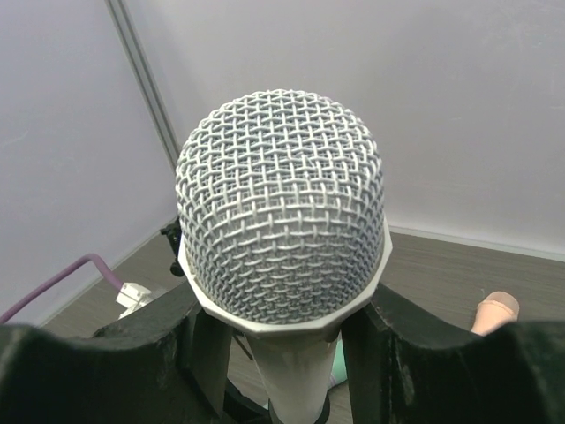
Less than 0.9 metres from the camera: is that where the spot at pixel (253, 18) is? Format: JSON
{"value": true}

Need the farther of the spot at pixel (531, 129) and the spot at pixel (179, 32) from the camera. Format: JSON
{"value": "spot at pixel (179, 32)"}

Is the spot at pixel (198, 292) less than 0.2 metres out from the lens? Format: JSON
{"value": true}

How far from the camera would you say the spot at pixel (518, 397) is, in m? No need to be exact. Format: JSON
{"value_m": 0.04}

How far does the spot at pixel (518, 397) sit from the spot at pixel (179, 32), in m? No need to be exact. Format: JSON
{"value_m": 0.88}

Along the viewing direction, how far away is the spot at pixel (516, 205), in m? No need to be exact. Format: JSON
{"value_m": 0.61}

Guess how far the spot at pixel (298, 177) is from the lens. Measure in m. No need to be exact. Format: JSON
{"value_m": 0.07}

How distant is the spot at pixel (298, 177) from the spot at pixel (198, 292), in m? No need to be exact. Format: JSON
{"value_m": 0.04}

